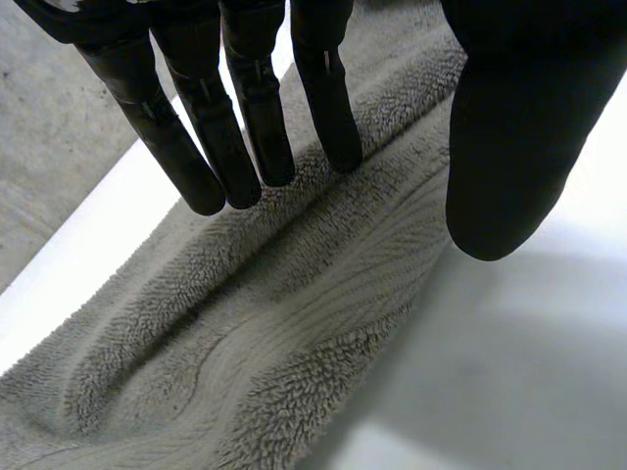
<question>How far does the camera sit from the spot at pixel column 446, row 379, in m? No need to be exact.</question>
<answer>0.17 m</answer>
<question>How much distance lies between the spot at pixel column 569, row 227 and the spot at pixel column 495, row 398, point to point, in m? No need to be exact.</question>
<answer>0.09 m</answer>
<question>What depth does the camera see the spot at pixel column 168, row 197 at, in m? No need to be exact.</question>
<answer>0.43 m</answer>
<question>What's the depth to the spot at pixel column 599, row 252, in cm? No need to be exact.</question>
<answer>17 cm</answer>
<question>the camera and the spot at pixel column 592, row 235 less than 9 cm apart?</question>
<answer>no</answer>
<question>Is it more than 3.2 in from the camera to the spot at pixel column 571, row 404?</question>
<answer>yes</answer>
